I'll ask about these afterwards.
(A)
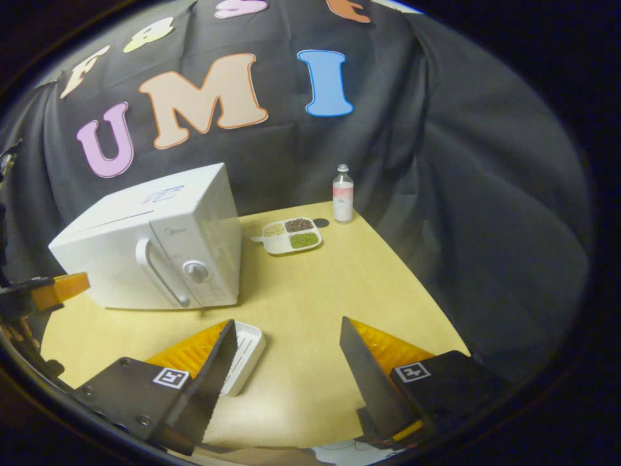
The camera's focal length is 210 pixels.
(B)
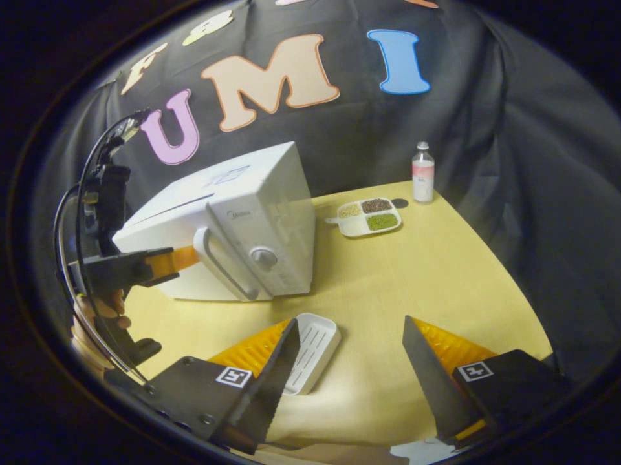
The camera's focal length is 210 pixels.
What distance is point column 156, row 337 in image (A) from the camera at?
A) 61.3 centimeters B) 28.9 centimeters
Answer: B)
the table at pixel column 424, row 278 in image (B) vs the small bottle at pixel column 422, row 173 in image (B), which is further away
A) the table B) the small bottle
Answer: B)
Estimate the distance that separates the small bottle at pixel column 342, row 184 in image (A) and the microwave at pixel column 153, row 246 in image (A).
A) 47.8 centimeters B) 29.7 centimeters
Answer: A)
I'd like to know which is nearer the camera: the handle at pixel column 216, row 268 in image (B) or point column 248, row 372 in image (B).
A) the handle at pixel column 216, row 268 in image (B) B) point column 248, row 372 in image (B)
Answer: B)
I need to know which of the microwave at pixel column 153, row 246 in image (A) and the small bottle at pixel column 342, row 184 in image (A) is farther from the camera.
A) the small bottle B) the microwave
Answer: A)
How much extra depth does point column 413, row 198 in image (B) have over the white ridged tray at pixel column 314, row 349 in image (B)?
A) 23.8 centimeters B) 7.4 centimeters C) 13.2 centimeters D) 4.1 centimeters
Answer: A)
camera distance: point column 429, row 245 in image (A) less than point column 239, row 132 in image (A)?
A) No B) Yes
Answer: A)
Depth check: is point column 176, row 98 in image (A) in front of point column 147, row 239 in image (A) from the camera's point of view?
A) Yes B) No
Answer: B)
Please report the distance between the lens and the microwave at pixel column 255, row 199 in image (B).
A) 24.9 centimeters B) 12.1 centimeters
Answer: A)
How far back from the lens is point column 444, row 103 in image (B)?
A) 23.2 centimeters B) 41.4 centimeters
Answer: B)
